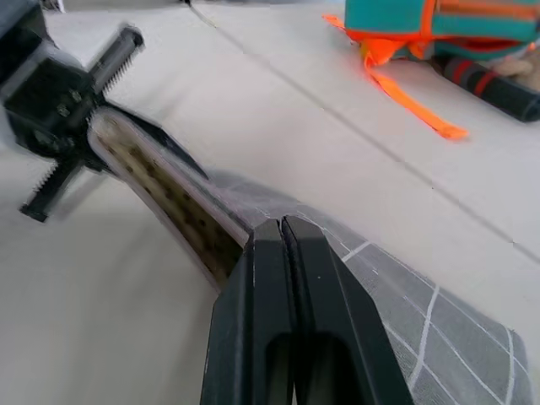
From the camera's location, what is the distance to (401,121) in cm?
36.8

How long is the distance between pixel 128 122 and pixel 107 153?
1.7 centimetres

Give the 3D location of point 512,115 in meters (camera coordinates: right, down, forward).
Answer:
(0.297, -0.106, 0.399)

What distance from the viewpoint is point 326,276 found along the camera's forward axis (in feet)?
0.216

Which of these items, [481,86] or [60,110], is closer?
[60,110]

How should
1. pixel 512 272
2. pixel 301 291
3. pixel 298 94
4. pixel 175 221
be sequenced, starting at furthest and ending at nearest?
pixel 298 94
pixel 512 272
pixel 175 221
pixel 301 291

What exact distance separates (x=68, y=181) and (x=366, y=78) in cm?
39.5

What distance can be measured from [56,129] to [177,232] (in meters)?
0.087

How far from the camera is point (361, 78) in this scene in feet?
1.480

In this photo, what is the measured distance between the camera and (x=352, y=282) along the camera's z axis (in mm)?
67

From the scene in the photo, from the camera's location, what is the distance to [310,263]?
6.8cm

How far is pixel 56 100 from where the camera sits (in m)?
0.158

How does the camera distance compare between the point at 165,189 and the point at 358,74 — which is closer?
the point at 165,189

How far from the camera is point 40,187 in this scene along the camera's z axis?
0.593ft

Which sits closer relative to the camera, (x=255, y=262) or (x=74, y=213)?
(x=255, y=262)

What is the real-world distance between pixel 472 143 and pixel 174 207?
0.330 metres

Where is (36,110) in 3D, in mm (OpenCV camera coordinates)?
(-108, -43, 156)

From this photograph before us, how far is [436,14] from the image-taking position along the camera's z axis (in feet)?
1.364

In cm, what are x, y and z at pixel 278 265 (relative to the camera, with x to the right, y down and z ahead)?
(0.2, 1.3, 6.8)

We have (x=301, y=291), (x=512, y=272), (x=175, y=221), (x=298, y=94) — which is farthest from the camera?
(x=298, y=94)

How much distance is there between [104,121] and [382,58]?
0.415 meters

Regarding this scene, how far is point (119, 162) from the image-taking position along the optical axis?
14.5 centimetres
